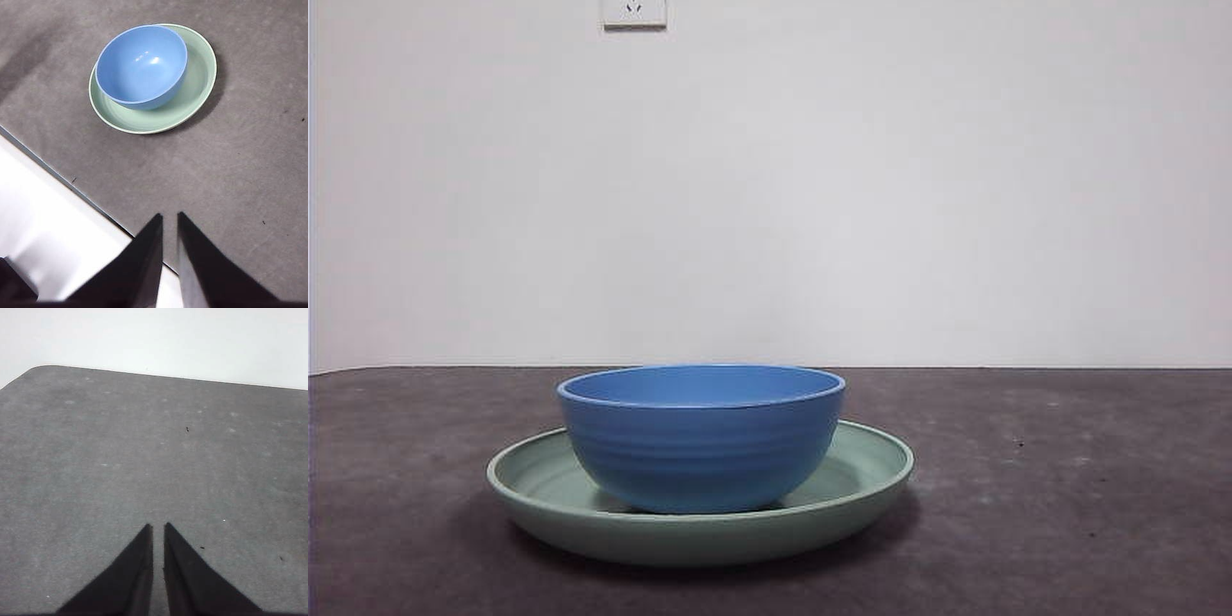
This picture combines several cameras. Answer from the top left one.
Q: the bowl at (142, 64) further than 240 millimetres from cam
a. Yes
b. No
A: a
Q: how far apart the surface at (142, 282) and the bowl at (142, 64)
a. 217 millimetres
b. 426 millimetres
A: b
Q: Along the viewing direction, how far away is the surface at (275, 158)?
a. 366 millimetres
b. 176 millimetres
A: a
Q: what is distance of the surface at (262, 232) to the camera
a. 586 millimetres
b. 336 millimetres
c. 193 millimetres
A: b
